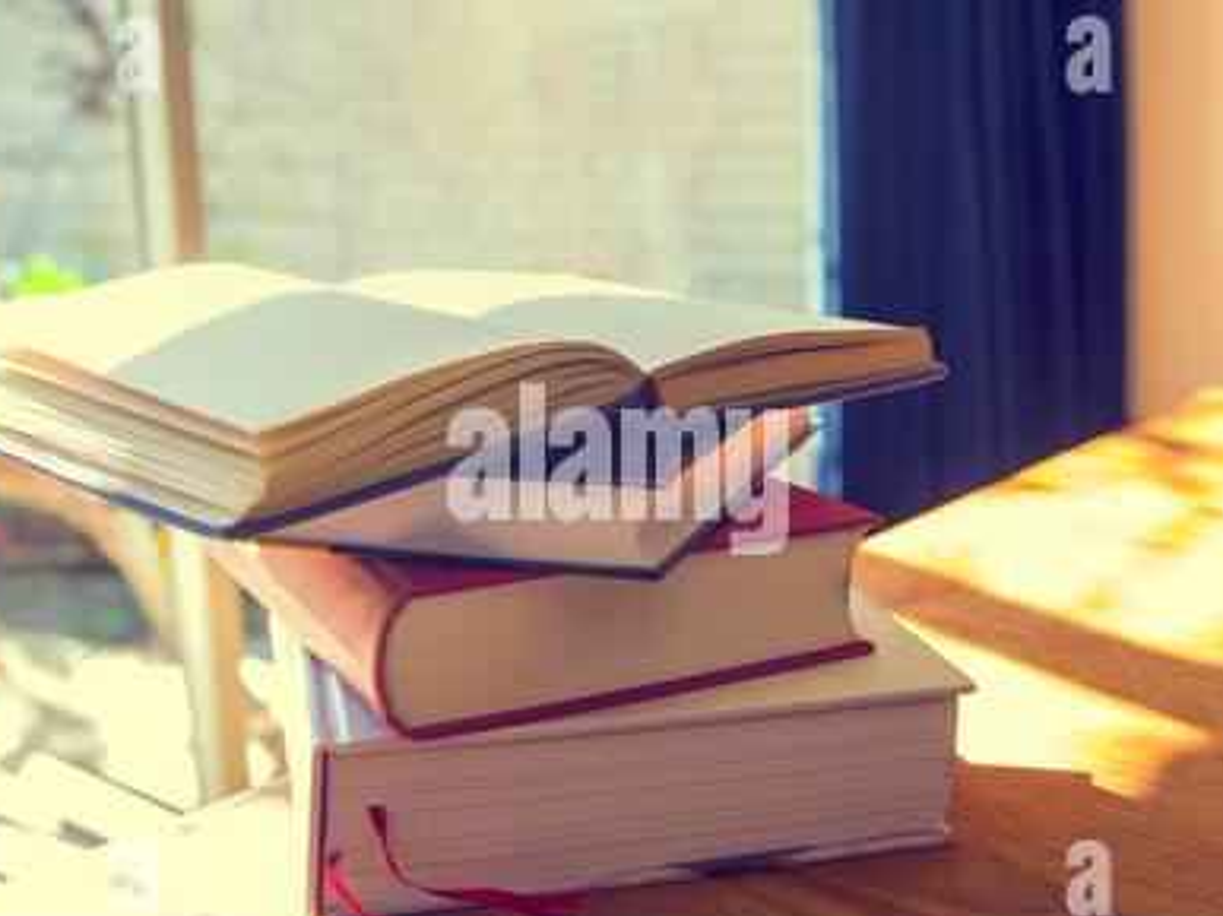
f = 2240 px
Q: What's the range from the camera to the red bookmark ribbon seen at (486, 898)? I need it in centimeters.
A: It's 65.4 centimeters away.
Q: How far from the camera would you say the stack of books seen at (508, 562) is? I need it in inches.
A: 25.6 inches, roughly.
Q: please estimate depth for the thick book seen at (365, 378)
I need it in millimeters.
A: Roughly 628 millimeters from the viewpoint.
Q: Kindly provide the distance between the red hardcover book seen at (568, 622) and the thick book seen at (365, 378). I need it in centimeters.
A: About 9.9 centimeters, straight-line.
